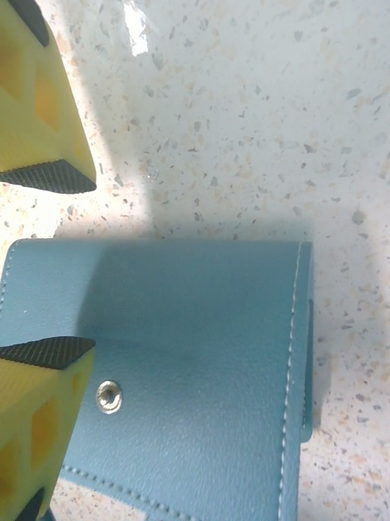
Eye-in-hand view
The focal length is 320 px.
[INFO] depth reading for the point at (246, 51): 3.1 in.
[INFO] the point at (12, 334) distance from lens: 4.3 in.
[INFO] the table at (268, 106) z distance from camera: 3.3 in.
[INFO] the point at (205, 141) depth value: 3.6 in.
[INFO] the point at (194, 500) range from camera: 3.1 in.
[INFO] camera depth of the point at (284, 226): 3.7 in.
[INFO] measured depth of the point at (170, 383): 3.4 in.
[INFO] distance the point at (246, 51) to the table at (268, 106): 0.6 in.
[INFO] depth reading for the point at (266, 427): 3.0 in.
